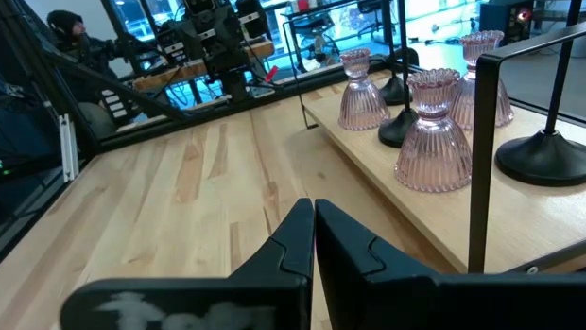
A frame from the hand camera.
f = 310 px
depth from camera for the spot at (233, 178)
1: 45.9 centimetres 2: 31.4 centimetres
1
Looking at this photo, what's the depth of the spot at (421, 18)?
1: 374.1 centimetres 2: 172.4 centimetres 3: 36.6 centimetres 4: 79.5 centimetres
1
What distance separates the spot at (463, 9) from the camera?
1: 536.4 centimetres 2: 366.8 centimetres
2
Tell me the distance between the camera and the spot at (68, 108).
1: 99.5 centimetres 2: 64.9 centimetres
2
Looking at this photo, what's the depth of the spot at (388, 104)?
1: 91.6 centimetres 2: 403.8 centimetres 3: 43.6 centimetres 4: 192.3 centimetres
3
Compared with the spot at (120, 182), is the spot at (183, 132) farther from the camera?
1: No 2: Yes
2
